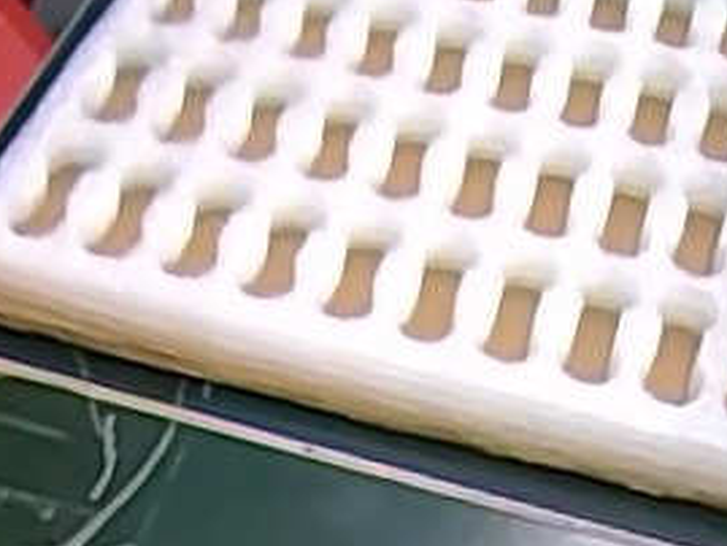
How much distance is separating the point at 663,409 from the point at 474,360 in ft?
0.150

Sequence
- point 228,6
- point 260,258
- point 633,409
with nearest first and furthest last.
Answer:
1. point 633,409
2. point 260,258
3. point 228,6

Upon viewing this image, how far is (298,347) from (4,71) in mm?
544

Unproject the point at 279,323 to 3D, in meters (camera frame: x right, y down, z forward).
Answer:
(-0.020, 0.012, 0.376)

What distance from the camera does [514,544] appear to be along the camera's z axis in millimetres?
365

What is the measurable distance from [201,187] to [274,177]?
0.75 inches

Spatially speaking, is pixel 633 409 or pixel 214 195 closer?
pixel 633 409

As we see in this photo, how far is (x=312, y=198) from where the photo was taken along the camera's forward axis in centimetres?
40.3

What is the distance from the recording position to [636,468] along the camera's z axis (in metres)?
0.367

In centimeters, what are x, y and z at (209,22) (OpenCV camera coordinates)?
(-4.4, -7.2, 44.5)

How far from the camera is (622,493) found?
14.56 inches

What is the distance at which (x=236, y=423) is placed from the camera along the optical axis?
38.0 centimetres

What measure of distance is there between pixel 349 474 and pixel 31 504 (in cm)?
7.4

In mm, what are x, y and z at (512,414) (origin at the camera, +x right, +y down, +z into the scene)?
(35, 34, 368)

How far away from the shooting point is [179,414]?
379mm

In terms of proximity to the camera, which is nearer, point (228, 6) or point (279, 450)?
point (279, 450)

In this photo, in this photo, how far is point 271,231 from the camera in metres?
0.405

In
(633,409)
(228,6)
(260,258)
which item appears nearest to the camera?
(633,409)

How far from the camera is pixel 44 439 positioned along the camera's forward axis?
0.375 meters

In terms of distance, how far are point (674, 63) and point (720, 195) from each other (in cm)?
5.1

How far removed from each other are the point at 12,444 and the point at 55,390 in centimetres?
1.7

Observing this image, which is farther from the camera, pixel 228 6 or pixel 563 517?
pixel 228 6

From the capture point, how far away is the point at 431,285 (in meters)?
0.407
